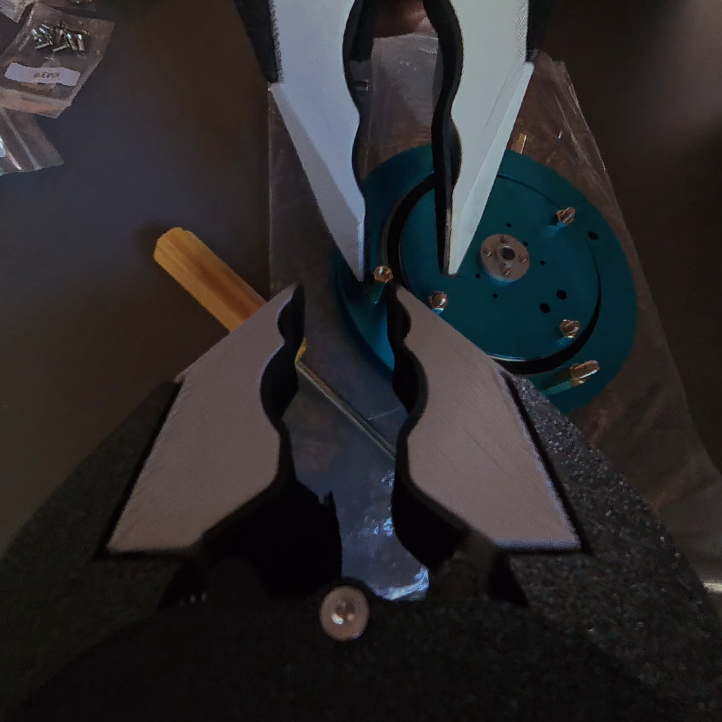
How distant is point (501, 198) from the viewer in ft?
0.571

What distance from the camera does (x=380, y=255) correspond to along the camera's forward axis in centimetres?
16.0

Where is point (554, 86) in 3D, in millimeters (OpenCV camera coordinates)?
(110, -158, 240)

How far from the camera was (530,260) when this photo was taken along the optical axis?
16.8 centimetres

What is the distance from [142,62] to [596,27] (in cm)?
27.4

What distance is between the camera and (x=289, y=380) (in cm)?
10.7

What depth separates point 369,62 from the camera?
0.221 m

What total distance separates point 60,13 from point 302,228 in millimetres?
157

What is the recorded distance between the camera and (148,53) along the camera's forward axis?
19.9 cm

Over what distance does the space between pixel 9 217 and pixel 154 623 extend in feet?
0.597

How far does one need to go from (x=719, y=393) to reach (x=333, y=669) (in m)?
0.221

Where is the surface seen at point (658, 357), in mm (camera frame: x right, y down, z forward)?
(132, -3, 197)

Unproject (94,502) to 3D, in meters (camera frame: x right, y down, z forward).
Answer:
(-0.042, 0.022, 0.069)

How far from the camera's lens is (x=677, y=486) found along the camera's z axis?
0.593 feet

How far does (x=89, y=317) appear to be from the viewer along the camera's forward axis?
159 mm

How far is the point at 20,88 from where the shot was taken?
0.179m
